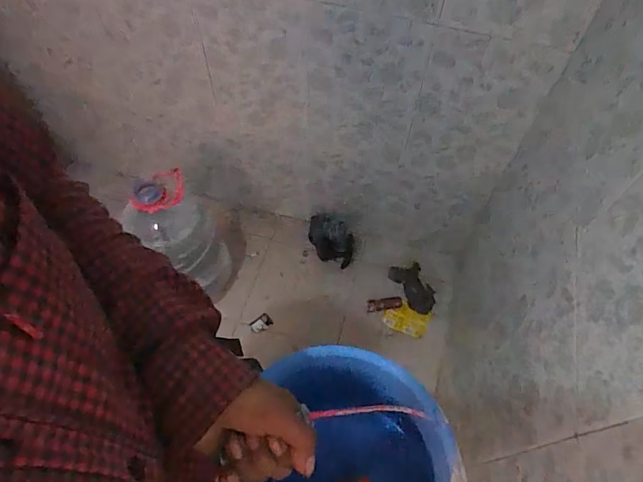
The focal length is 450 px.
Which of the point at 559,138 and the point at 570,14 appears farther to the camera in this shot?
the point at 559,138

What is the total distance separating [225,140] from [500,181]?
0.73 metres

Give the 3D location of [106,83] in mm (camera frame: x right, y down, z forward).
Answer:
(-564, -416, 1199)

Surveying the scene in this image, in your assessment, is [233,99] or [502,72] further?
[233,99]

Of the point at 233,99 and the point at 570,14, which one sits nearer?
the point at 570,14

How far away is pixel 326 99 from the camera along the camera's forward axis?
39.82 inches

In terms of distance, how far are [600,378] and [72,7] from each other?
4.010 feet

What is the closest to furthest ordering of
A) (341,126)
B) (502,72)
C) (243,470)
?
(243,470)
(502,72)
(341,126)

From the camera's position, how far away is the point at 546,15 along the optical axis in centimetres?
72.5

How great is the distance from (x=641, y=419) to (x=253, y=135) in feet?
3.42

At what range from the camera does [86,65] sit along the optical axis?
116.7 centimetres

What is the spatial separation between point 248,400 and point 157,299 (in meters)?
0.10

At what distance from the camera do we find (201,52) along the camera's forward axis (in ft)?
3.35

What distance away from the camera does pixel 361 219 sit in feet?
4.42

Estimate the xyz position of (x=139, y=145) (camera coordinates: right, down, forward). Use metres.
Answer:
(-0.542, -0.286, 1.353)

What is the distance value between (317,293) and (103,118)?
0.80 metres

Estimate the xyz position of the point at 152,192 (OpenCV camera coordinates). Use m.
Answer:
(-0.371, -0.108, 0.999)

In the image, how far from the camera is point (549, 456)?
504 millimetres

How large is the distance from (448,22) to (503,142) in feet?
0.99

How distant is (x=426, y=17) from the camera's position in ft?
2.59

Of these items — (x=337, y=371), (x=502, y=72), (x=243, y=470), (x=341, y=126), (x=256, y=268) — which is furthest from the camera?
(x=256, y=268)

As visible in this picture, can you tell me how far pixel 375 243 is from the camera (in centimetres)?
139.6

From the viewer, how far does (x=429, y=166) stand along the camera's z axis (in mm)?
1104
